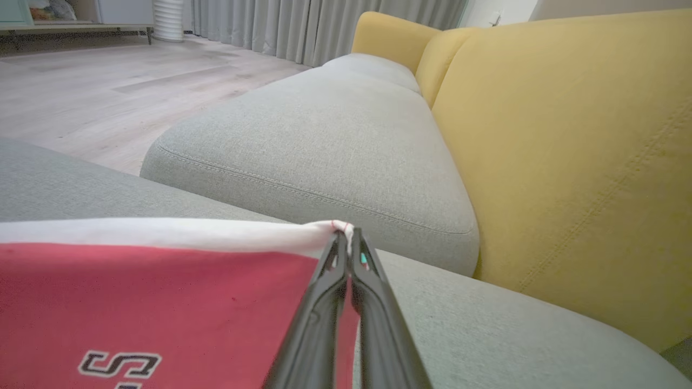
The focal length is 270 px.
- point x=611, y=189 distance to camera: 281 millimeters
- point x=122, y=124 distance from lens: 1093 millimeters
- depth reading for point x=552, y=47: 444 millimeters
- proximity winner point x=332, y=211 vs point x=81, y=100: point x=332, y=211
- camera range to point x=431, y=107: 1295 millimeters
- point x=559, y=47 camera range: 426 millimeters
- distance point x=122, y=124 to point x=81, y=100: 336 millimeters
